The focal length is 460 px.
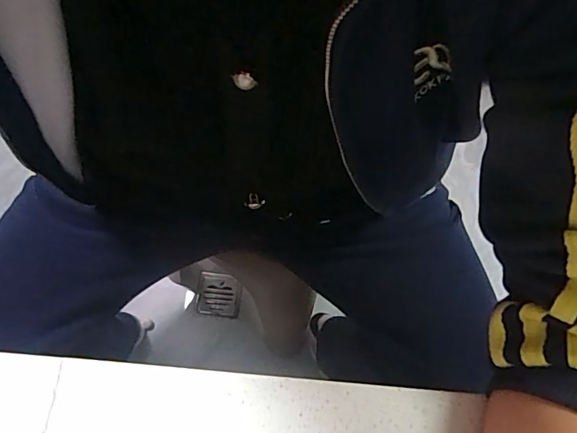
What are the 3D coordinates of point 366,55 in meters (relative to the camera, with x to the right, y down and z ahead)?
(0.082, -0.169, 0.488)

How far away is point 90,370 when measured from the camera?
25.3 cm

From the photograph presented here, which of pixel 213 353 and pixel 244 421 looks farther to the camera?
pixel 213 353

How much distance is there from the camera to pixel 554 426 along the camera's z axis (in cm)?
19.5

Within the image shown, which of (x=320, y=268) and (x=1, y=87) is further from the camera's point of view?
(x=320, y=268)

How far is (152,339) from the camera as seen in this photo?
1007 millimetres

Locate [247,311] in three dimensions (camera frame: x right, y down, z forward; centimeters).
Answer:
(-9.4, 21.6, 105.3)

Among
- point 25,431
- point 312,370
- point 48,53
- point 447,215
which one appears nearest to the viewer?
point 48,53

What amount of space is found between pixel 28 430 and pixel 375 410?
181mm

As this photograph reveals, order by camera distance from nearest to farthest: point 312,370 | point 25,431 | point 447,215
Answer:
point 25,431
point 447,215
point 312,370

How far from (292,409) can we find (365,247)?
0.334 m

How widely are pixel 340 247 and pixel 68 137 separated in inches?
14.41

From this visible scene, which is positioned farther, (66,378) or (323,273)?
(323,273)

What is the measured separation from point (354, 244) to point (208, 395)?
340 mm

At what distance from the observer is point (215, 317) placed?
3.397 feet

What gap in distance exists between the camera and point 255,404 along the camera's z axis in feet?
0.809

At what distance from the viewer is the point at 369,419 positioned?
246 mm

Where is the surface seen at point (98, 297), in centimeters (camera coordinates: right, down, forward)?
(-23.1, 9.8, 56.2)

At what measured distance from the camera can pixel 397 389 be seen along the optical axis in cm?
25.1

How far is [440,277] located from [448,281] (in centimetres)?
1.0

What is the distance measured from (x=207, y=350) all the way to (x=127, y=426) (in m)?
0.784

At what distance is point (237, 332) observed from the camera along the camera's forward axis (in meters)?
1.030

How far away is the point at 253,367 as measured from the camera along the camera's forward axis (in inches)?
39.08
